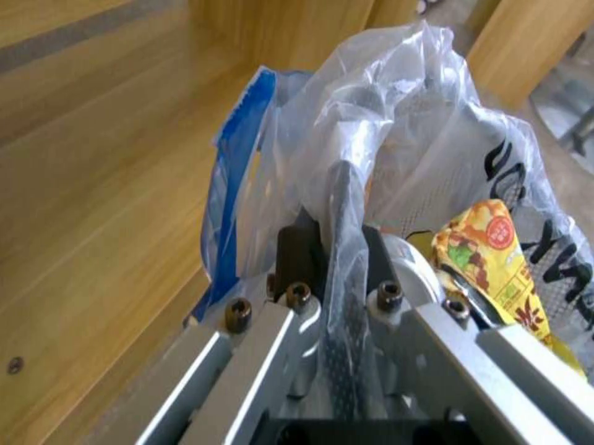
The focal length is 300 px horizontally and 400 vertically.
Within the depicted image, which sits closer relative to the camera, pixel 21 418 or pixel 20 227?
pixel 21 418

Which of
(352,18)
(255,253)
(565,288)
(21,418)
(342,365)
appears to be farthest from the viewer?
(352,18)

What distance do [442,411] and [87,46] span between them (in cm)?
68.3

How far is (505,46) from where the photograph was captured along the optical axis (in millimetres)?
1034

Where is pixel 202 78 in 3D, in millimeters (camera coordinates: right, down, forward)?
(-184, -217, 596)

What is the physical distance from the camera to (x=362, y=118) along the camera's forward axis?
5.83 inches

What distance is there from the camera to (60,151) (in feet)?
1.451

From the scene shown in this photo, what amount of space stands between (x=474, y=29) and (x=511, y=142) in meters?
1.404

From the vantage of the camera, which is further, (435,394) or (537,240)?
(537,240)

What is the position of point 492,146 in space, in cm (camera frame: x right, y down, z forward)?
(14.4, -4.3, 21.9)

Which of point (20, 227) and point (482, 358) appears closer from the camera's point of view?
point (482, 358)

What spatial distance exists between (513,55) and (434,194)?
1118 mm

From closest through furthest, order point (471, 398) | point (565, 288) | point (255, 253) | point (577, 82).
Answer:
point (471, 398), point (255, 253), point (565, 288), point (577, 82)

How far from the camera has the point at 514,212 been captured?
0.759 ft

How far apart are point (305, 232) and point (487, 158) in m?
0.169

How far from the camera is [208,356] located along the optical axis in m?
0.084

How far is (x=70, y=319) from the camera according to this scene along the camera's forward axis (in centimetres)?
35.7

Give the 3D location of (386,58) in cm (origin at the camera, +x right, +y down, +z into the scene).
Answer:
(5.1, -7.0, 16.9)

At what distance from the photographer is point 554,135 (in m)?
1.113

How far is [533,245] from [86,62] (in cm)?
66.6

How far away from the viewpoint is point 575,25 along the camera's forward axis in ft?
3.034

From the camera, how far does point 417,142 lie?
214mm

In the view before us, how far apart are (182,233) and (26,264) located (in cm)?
18.2
